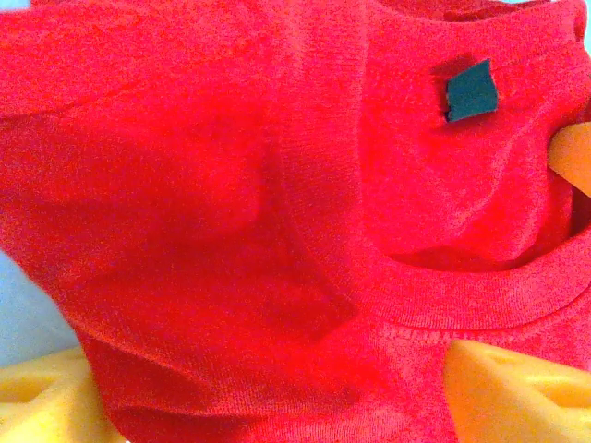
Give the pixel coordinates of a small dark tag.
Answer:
(471,90)

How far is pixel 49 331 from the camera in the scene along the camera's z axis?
0.08 meters

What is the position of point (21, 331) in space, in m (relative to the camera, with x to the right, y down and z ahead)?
(-0.060, 0.024, 0.081)

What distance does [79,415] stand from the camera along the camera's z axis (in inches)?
2.70

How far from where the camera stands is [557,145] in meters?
0.13

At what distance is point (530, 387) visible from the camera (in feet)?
0.22

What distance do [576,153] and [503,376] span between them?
9.6cm

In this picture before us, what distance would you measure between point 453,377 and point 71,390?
3.33 inches

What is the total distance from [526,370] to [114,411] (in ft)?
0.29

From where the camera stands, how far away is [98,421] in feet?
0.25

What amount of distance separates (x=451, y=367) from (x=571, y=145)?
0.307 feet

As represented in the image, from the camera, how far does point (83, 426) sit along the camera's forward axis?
0.229 feet

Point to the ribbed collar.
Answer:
[462, 309]

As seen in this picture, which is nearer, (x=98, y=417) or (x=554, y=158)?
(x=98, y=417)

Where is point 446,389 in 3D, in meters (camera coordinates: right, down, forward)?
(0.041, 0.043, 0.094)

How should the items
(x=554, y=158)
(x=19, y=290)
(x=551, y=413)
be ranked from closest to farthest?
(x=551, y=413), (x=19, y=290), (x=554, y=158)

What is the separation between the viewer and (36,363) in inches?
3.00

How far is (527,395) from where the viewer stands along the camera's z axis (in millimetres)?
65
